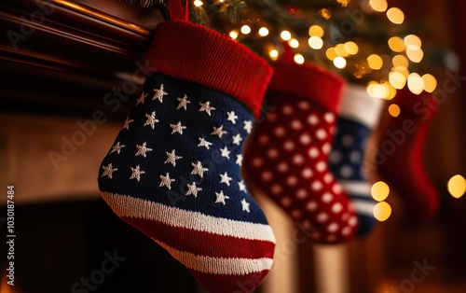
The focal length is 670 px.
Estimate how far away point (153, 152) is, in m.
0.970
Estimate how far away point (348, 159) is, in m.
1.473
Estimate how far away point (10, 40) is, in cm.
88.8
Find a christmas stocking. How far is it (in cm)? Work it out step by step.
Pixel: (302, 151)
Edges: (285, 62), (317, 241)
Apparent span = sqrt((317 - 285)^2 + (241 - 62)^2) = 182 px
Actual span: about 35.3 cm
Depth = focal length * actual span / apparent span = 670 * 35.3 / 182 = 130.0 cm
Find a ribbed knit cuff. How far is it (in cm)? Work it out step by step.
Pixel: (210, 62)
Edges: (155, 36), (267, 87)
Apparent span = sqrt((267 - 155)^2 + (87 - 36)^2) = 123 px
Actual span: about 18.4 cm
Depth = focal length * actual span / apparent span = 670 * 18.4 / 123 = 100.2 cm
